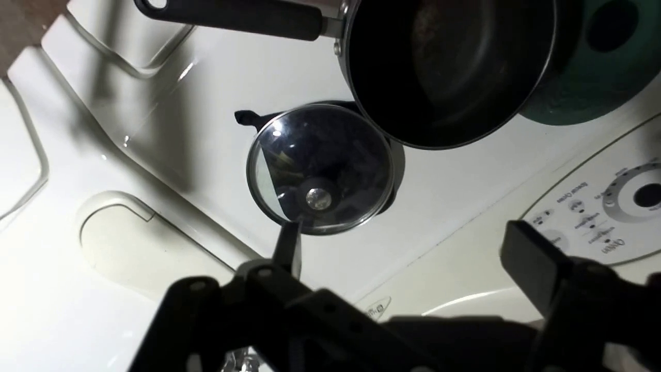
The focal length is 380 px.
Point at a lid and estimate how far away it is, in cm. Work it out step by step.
Pixel: (320, 160)
Edges: (248, 184), (390, 154)
Apparent span = √((390 - 248)² + (184 - 154)²) = 145 px
Real span ≈ 18.9 cm
Depth = focal length · real span / apparent span = 380 · 18.9 / 145 = 49.5 cm
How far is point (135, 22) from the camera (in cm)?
43.3
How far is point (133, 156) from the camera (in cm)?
47.1
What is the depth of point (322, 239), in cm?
55.8
